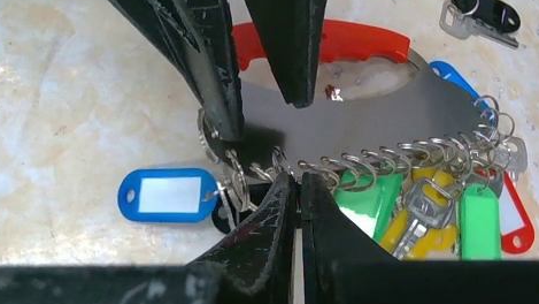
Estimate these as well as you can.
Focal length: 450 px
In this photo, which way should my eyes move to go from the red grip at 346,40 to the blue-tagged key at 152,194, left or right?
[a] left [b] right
[a]
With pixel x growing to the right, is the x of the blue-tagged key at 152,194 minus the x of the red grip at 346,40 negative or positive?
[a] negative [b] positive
[a]
